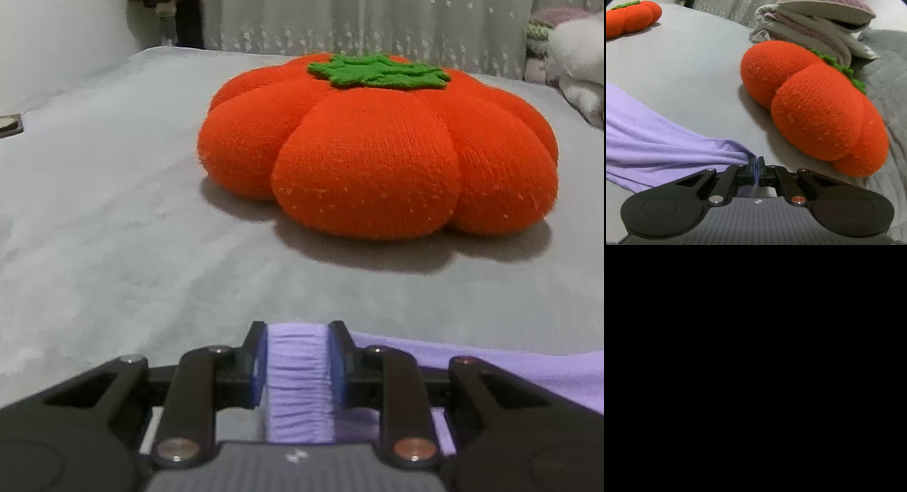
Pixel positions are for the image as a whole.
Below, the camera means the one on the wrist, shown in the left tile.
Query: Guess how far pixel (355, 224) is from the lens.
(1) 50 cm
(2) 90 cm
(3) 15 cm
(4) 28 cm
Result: 4
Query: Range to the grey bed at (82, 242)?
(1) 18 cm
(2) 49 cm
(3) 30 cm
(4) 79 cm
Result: 3
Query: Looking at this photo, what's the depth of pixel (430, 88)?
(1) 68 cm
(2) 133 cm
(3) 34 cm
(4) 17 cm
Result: 3
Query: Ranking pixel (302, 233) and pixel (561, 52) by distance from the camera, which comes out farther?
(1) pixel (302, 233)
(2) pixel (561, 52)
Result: 2
